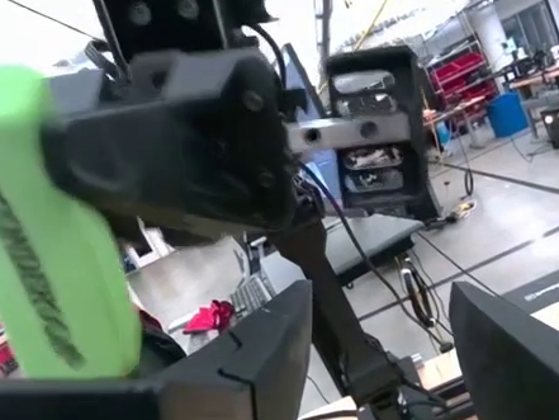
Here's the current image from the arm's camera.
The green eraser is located 8 cm from the end effector's fingertips.
